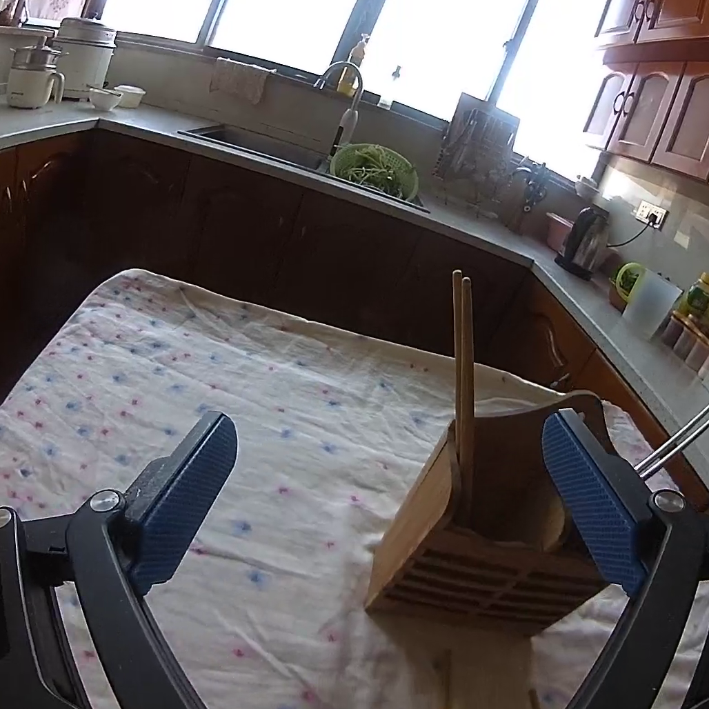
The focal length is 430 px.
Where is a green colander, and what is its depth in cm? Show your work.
Position in the image: (376, 170)
Edge pixels: (335, 153), (418, 182)
Size in pixels = sqrt((418 - 335)**2 + (182 - 153)**2) = 88 px
Physical size ~ 30.4 cm
Depth = focal length * physical size / size in pixels = 430 * 30.4 / 88 = 148.5 cm
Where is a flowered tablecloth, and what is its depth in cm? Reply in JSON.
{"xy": [186, 370], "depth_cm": 38.4}
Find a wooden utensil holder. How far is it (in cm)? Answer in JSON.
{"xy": [496, 543], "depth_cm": 19.7}
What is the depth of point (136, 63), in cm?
140.5
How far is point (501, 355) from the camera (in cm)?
128.3
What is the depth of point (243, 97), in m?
1.498
